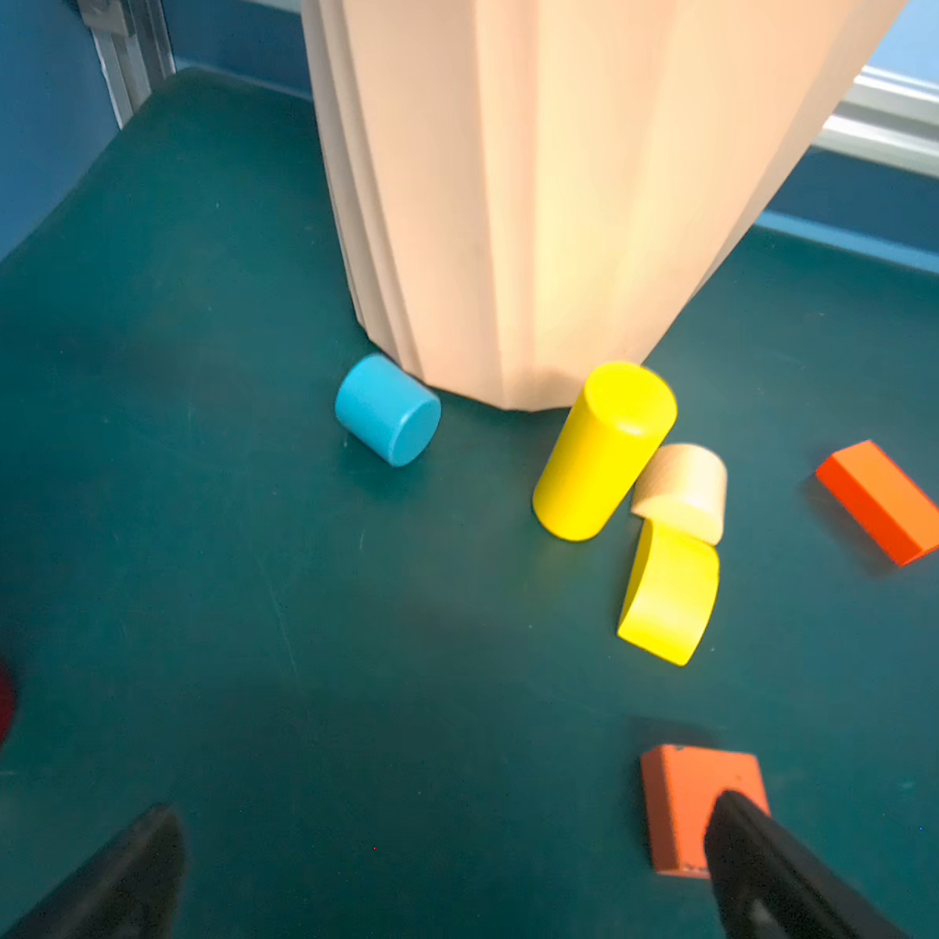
**Ignore everything else; how wide is the orange block at (x=908, y=526) (mm)? Answer in JSON.**
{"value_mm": 28}

**Range to the orange block at (x=908, y=526) (mm)? Answer in JSON.**
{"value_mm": 209}

